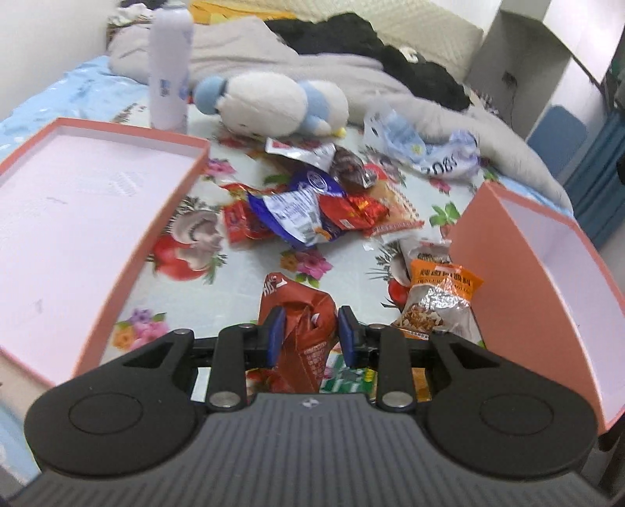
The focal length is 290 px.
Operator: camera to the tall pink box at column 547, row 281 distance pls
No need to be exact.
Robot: 22 cm
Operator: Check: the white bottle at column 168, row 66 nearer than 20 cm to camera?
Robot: no
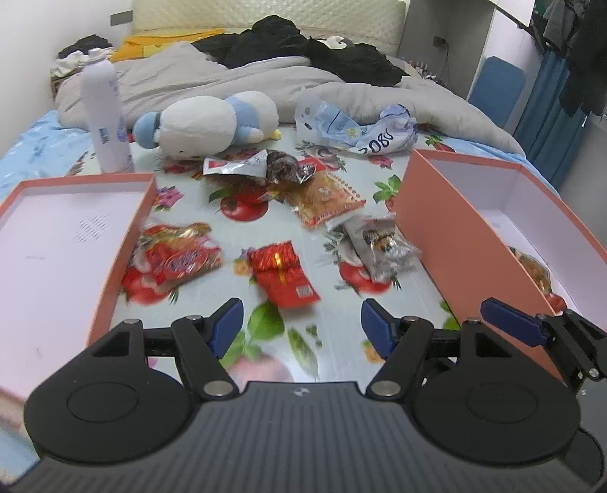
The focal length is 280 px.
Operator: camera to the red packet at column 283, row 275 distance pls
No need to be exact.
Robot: 31 cm
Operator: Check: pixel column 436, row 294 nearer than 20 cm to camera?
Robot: no
